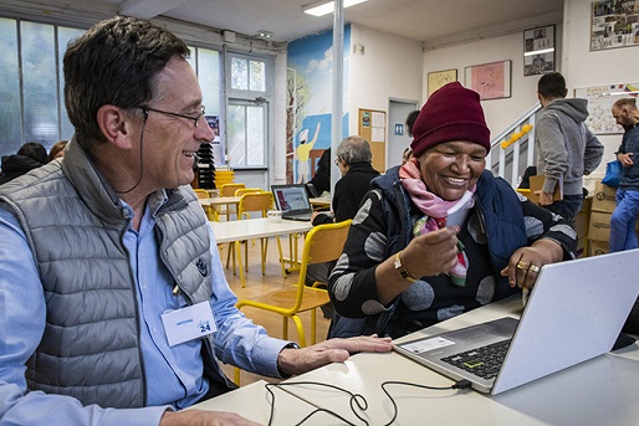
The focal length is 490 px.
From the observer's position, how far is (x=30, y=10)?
6133mm

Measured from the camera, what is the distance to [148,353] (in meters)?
0.96

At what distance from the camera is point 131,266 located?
0.94m

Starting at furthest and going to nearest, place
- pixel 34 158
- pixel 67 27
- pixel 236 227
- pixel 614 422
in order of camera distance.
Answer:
pixel 67 27, pixel 34 158, pixel 236 227, pixel 614 422

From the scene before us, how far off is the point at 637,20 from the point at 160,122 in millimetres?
6173

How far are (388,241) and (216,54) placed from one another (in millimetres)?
7714

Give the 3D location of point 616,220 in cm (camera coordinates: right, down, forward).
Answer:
(275, 7, 459)

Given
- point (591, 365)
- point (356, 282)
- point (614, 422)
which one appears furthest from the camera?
point (356, 282)

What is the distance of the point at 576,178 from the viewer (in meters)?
3.66

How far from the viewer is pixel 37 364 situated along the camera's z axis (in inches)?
33.7

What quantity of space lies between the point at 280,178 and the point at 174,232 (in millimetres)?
8146

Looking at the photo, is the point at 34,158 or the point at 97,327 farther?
the point at 34,158

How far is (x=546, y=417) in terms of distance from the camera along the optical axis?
79 cm

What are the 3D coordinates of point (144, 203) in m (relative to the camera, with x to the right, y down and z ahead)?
(-0.39, -0.02, 1.08)

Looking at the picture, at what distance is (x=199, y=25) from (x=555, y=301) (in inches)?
316

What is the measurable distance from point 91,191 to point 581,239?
216 inches

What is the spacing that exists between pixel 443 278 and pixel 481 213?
226 mm

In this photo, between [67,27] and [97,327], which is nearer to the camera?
[97,327]

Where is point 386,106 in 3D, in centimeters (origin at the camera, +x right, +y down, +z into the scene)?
(109, -175, 811)

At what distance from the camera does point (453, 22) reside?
765cm

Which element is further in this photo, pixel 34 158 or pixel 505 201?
pixel 34 158

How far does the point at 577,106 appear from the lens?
3592 mm

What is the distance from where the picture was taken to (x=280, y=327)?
3.38 m
